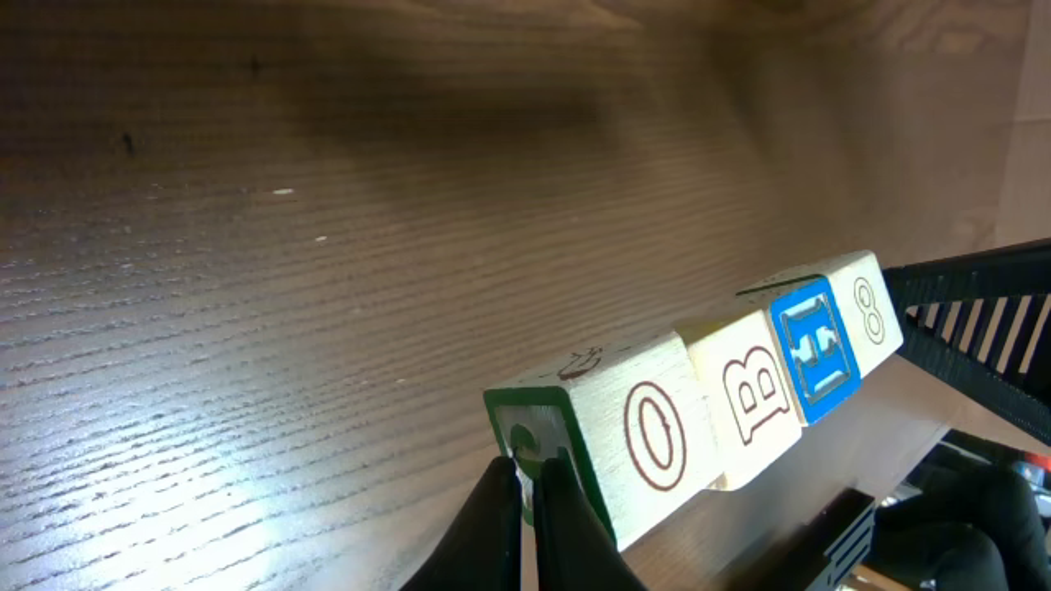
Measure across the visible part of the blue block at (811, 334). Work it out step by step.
True size ≈ 2.8 cm
Edge pixels: (797, 291), (835, 406)
Apparent size = √((835 − 797)² + (406 − 291)²) = 121 px
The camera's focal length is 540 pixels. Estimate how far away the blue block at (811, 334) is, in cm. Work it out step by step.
Depth = focal length × true size / apparent size = 540 × 2.8 / 121 = 12.5 cm
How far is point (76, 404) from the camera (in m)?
0.138
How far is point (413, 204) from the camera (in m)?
0.188
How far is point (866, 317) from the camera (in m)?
0.139
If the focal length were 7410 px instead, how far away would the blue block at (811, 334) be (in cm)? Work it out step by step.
Depth = focal length × true size / apparent size = 7410 × 2.8 / 121 = 171.5 cm
